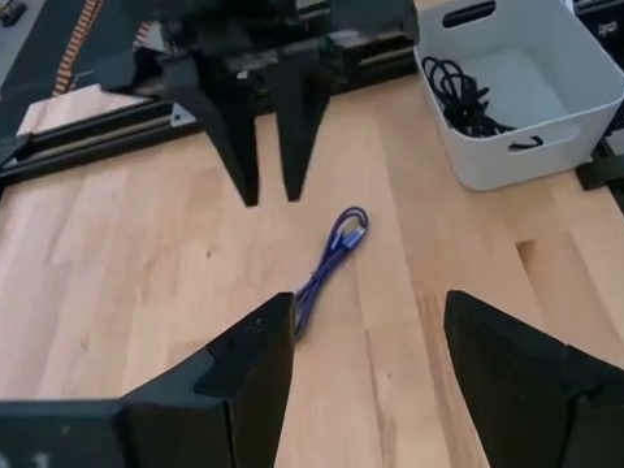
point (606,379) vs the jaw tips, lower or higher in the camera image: lower
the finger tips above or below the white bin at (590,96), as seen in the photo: below
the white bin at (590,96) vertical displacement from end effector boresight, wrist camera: up by 4.7 centimeters
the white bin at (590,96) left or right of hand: right
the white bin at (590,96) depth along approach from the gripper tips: 29.2 centimeters
